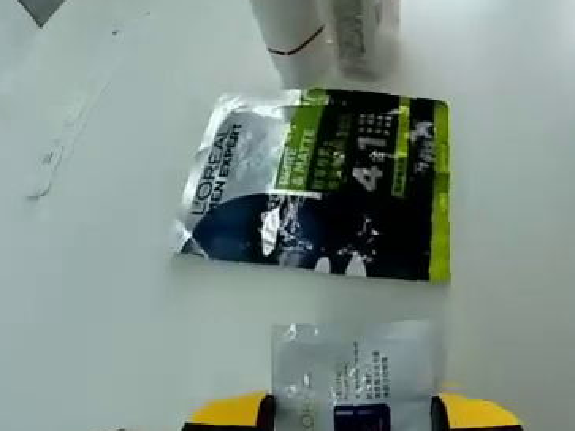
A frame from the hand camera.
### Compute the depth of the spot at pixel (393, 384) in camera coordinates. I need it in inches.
4.1 inches

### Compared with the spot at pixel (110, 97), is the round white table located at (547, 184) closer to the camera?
yes

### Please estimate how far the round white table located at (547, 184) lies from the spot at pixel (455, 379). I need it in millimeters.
122 millimeters

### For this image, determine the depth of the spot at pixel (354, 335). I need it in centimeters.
11.8 centimeters

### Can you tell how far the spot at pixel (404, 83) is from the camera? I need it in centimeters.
20.0 centimeters

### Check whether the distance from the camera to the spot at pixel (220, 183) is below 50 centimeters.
yes

